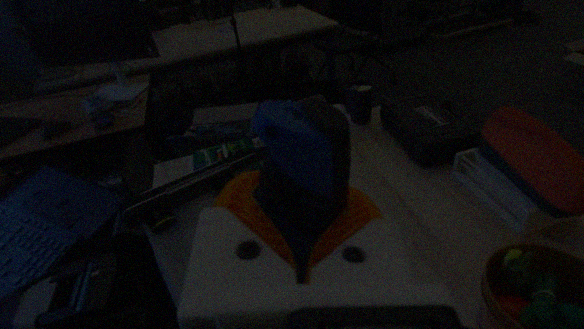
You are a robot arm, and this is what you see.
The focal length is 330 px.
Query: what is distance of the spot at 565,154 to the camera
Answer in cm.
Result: 50.6
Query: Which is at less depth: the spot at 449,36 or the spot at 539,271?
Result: spot at 539,271
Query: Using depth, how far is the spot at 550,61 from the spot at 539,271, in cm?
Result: 370.2
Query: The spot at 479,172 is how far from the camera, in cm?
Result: 65.7
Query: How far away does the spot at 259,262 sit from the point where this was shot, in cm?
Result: 11.2
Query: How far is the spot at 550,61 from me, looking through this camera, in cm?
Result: 323.2
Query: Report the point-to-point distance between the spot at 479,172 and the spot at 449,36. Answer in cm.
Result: 392.9
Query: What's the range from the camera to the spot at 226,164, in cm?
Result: 31.3
